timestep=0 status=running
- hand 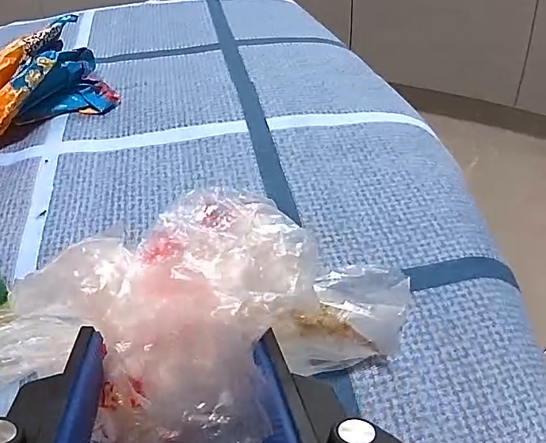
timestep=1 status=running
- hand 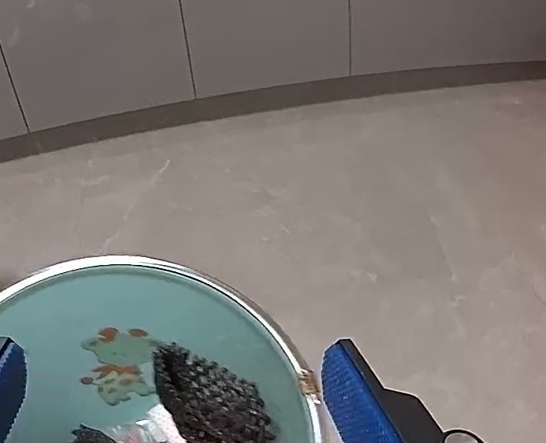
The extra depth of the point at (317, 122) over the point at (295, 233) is 0.296 m.
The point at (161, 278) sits 0.273 m from the camera.
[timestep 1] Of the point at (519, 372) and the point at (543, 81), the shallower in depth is the point at (519, 372).
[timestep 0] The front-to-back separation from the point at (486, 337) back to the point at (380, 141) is 0.081 m.
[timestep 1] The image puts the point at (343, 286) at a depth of 0.815 m.
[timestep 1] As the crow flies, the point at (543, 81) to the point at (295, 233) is 1.107 m.
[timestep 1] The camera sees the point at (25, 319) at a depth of 0.271 m.
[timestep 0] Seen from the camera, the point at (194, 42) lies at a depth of 0.324 m.
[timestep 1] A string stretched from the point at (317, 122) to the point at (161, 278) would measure 0.996 m.
